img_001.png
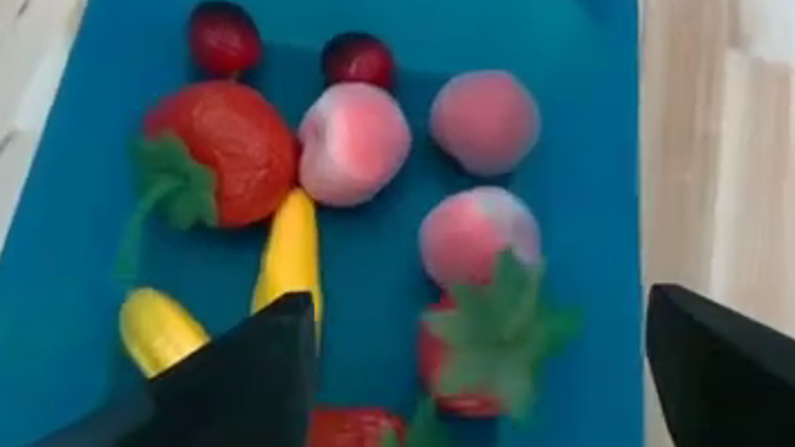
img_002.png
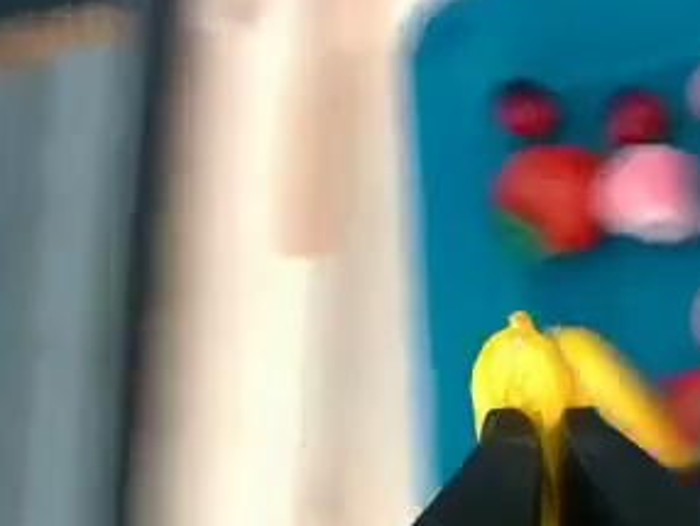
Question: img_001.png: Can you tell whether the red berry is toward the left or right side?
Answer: left

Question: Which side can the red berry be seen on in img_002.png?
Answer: right

